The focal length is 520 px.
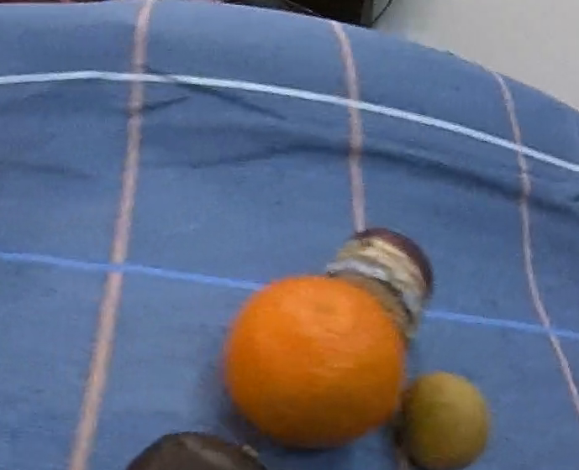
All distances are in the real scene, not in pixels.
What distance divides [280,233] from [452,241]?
79 mm

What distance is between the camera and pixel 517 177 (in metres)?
0.23

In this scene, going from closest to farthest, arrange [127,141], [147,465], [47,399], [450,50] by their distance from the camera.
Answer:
[147,465] < [47,399] < [127,141] < [450,50]

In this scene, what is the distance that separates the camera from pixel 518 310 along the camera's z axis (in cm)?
20.7

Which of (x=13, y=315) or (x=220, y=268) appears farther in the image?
(x=220, y=268)

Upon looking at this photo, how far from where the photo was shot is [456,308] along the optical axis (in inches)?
7.68

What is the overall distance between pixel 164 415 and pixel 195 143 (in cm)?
11.5

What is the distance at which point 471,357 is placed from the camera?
0.18m

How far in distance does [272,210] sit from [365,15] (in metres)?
1.41

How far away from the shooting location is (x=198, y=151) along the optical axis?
0.664 feet

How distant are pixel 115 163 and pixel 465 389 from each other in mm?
148

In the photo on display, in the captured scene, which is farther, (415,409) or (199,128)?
(199,128)

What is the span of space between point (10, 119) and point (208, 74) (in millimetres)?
85

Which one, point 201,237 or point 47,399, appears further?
point 201,237

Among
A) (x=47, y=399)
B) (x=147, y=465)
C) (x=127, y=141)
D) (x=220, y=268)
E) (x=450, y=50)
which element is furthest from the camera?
(x=450, y=50)

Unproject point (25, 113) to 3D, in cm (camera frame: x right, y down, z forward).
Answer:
(-10.4, -5.5, 19.1)

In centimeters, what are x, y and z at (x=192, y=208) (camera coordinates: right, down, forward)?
(-3.5, -1.0, 18.8)

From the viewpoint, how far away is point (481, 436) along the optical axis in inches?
5.18

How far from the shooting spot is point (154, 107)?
0.20 meters

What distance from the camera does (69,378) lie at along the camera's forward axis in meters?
0.12

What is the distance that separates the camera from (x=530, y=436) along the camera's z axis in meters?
0.16

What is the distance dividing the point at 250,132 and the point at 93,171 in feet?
0.21

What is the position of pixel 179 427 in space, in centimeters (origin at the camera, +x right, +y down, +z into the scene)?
(-2.7, 4.9, 12.3)
